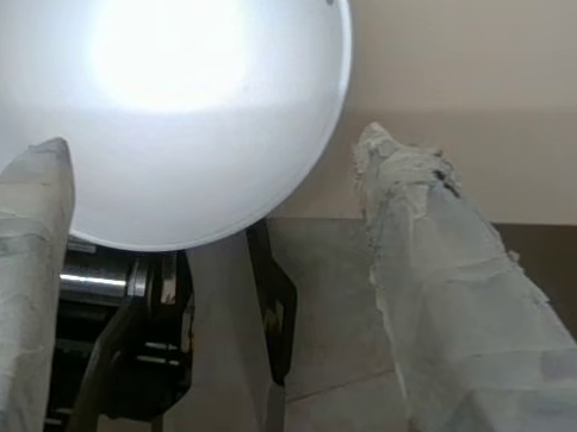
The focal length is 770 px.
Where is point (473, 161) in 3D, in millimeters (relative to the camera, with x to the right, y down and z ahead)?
(62, -19, 277)

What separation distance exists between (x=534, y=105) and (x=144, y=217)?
135mm

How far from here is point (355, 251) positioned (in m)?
1.21

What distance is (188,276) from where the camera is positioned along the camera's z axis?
1.07m

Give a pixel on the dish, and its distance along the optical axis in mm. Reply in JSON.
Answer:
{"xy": [144, 24], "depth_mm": 248}

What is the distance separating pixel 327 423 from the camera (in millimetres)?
1405

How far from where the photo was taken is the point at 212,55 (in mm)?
250

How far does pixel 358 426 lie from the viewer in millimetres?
1405

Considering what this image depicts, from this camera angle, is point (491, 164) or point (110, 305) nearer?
point (491, 164)

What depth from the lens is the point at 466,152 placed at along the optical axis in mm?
276

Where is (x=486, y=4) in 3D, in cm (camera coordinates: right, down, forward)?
(6.2, -6.8, 25.8)

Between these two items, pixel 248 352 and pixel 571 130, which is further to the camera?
pixel 248 352

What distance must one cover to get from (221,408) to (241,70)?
0.98 metres

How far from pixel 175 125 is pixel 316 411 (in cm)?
120.5

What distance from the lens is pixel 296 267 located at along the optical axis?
1229mm

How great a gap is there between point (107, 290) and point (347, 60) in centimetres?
98.8

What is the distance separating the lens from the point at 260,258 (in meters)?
1.05

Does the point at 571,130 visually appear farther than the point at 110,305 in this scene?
No
